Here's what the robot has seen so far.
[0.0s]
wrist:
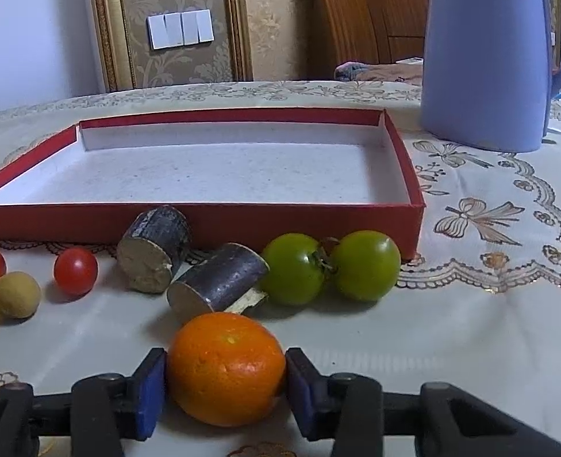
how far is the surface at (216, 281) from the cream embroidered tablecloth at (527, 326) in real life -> 5.9 inches
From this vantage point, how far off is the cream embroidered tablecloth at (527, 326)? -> Roughly 7.0 inches from the viewpoint.
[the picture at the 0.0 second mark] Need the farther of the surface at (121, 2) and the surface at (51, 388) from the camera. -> The surface at (121, 2) is further away.
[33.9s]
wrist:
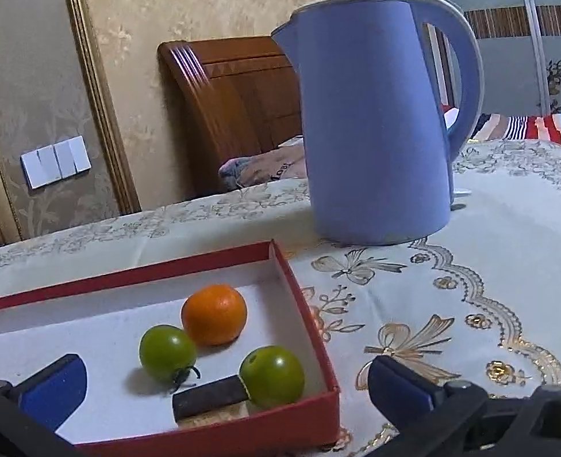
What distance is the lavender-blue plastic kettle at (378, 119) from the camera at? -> 14.5 inches from the camera.
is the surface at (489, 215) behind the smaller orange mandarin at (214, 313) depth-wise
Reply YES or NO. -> YES
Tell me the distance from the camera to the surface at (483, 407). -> Its depth is about 3.1 inches.
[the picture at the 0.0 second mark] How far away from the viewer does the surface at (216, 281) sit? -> That's 6.9 inches.
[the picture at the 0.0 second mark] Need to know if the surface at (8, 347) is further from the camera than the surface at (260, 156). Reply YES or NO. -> NO
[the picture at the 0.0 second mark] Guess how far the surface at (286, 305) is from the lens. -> That's 7.9 inches.
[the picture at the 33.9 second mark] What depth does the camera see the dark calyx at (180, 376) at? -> Approximately 9.3 inches.
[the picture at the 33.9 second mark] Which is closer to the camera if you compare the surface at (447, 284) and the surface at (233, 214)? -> The surface at (447, 284) is nearer.
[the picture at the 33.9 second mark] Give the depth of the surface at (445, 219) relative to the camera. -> The surface at (445, 219) sits about 16.0 inches away.
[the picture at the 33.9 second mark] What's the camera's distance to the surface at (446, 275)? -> Depth: 12.3 inches.
